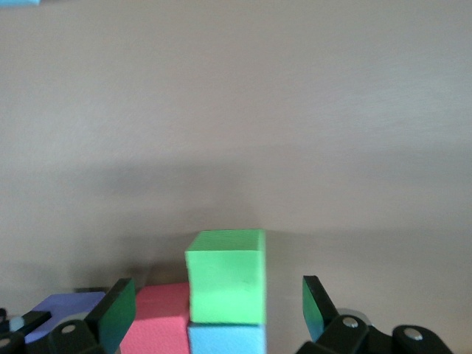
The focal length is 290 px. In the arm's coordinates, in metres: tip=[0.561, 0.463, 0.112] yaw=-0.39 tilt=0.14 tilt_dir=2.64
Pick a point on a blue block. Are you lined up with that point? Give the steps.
Blue block: at (225, 339)
Where the gripper would land: (234, 245)
Offset right in the image ~ -0.007 m
Offset up in the image ~ -0.075 m
Image right, in the arm's axes = (cos(yaw), sin(yaw)) = (cos(-0.39), sin(-0.39)) = (0.925, -0.380)
Image up, in the arm's axes = (-sin(yaw), cos(yaw)) = (0.380, 0.925)
Move = offset right * image right + offset up * image up = -0.007 * (0.925, -0.380) + (-0.075) * (0.380, 0.925) = (-0.035, -0.067) m
New position = tip + move = (0.561, 0.463) + (-0.035, -0.067) = (0.526, 0.396) m
Distance to move = sqrt((-0.035)**2 + (-0.067)**2) = 0.076 m
Lined up (within 0.02 m)? 0.076 >= 0.02, so no
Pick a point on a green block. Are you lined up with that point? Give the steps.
Green block: at (226, 274)
Where the gripper would land: (234, 245)
Offset right in the image ~ -0.005 m
Offset up in the image ~ -0.022 m
Image right, in the arm's axes = (cos(yaw), sin(yaw)) = (cos(-0.39), sin(-0.39)) = (0.925, -0.380)
Image up, in the arm's axes = (-sin(yaw), cos(yaw)) = (0.380, 0.925)
Move = offset right * image right + offset up * image up = -0.005 * (0.925, -0.380) + (-0.022) * (0.380, 0.925) = (-0.013, -0.018) m
New position = tip + move = (0.561, 0.463) + (-0.013, -0.018) = (0.548, 0.445) m
Distance to move = sqrt((-0.013)**2 + (-0.018)**2) = 0.022 m
Lined up (within 0.02 m)? 0.022 >= 0.02, so no
